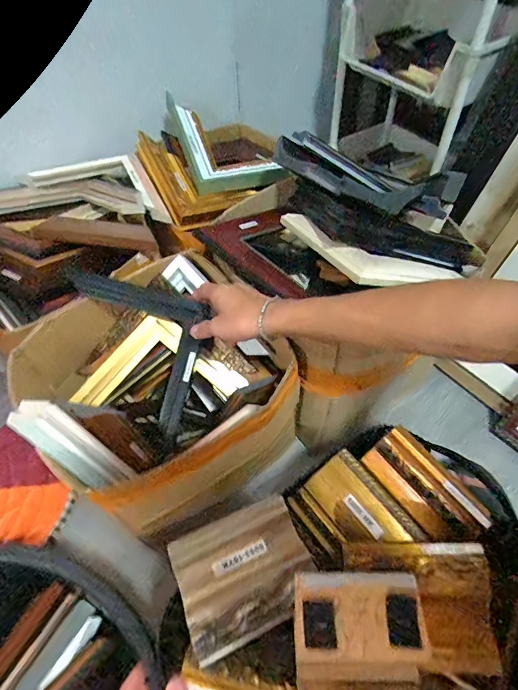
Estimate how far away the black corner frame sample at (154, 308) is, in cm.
56.3
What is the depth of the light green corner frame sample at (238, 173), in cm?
68.7
